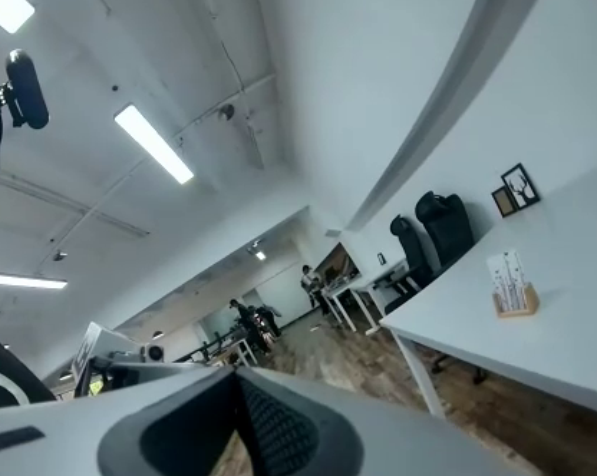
(1) What's farther from the viewpoint: the surface at <137, 227> or the surface at <396, 179>?
Solution: It's the surface at <137, 227>.
(2) Compute the norm of the vector from the surface at <396, 179> to the surface at <237, 106>. (in m)
Solution: Close to 1.81 metres.
(3) Is the surface at <170, 152> more distant from the camera than 4 metres?
Solution: no
